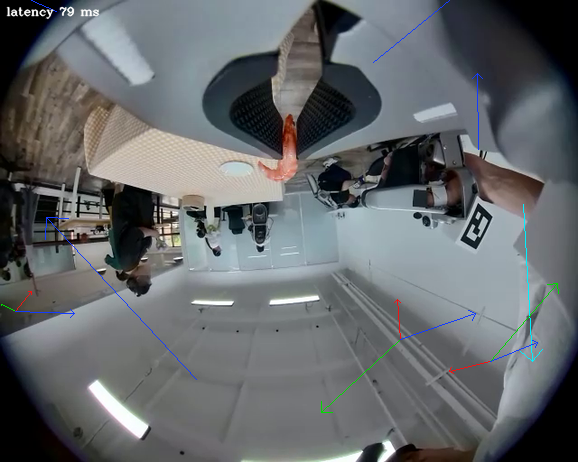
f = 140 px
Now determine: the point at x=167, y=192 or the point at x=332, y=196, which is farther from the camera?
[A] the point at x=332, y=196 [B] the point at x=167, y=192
A
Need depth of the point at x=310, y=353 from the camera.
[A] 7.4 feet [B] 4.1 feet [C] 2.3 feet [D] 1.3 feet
A
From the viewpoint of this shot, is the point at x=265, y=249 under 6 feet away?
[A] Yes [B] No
B
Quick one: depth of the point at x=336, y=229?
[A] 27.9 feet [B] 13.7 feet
B
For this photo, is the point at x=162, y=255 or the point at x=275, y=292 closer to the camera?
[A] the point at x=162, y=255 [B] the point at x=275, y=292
B
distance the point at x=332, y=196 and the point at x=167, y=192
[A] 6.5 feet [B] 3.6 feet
A
